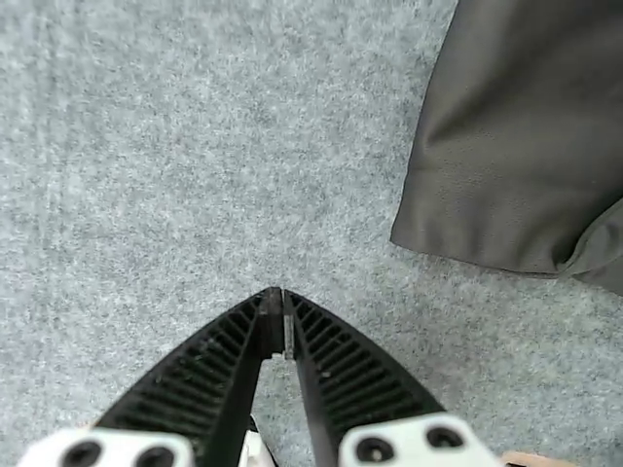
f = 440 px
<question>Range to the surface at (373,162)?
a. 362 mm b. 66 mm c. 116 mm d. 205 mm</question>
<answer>d</answer>
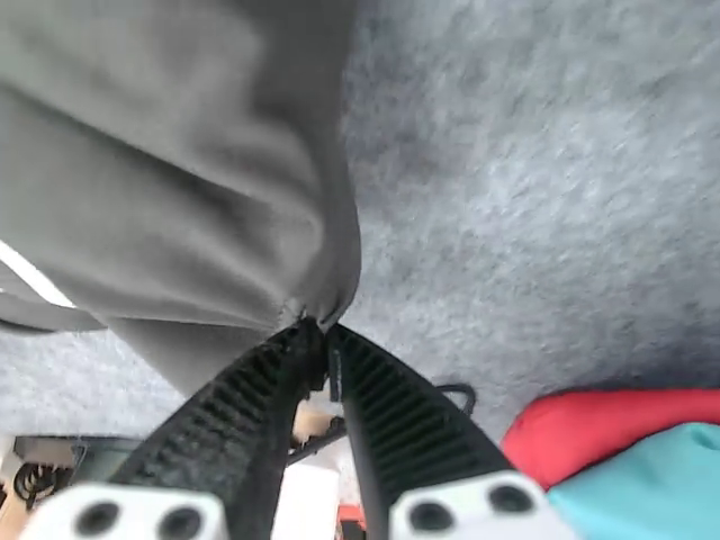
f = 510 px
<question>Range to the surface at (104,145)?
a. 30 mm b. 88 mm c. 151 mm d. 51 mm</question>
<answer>c</answer>
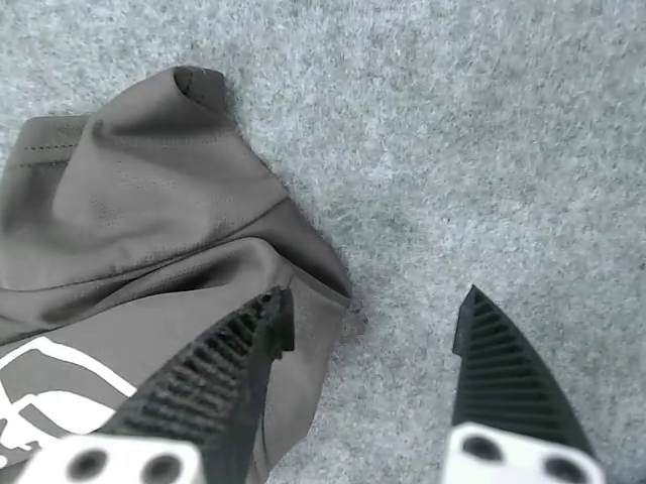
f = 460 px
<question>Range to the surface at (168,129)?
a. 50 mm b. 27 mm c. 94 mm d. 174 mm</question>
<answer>d</answer>
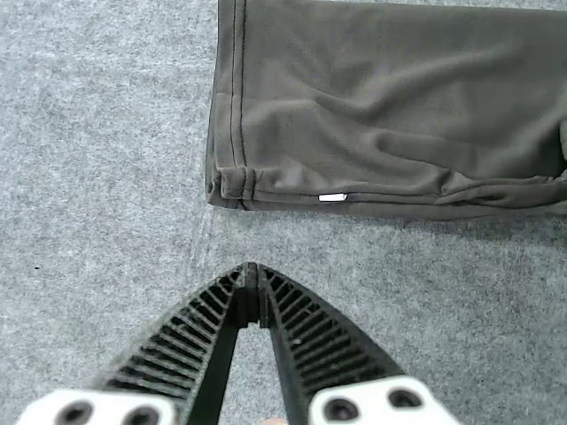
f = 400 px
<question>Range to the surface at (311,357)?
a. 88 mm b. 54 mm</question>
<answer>a</answer>
